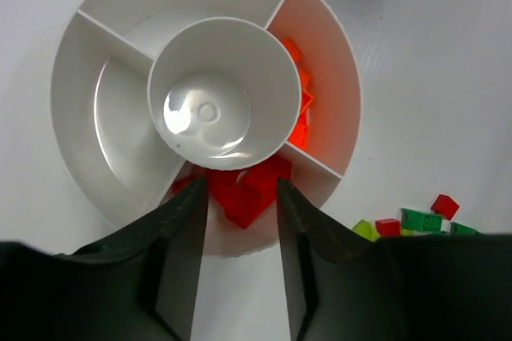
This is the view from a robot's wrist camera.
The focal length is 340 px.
(1) To slide the central cup located at (x=224, y=83) away from the green brick located at (x=413, y=221), which way do I push it, right or left, from the camera's view?
Solution: left
(2) If this image were rotated 180 degrees, which side of the gripper would the green brick located at (x=413, y=221) be on, left or right?
Solution: left
(3) In pixel coordinates with the origin at the top-left and y increasing downward, which has the smaller y value: the central cup located at (x=224, y=83) or the green brick located at (x=413, y=221)?
Solution: the central cup
(4) Viewing this photo on a small screen that starts at the top and scrolls down, which of the green brick located at (x=413, y=221) or the central cup located at (x=224, y=83) comes into view last?
Solution: the green brick
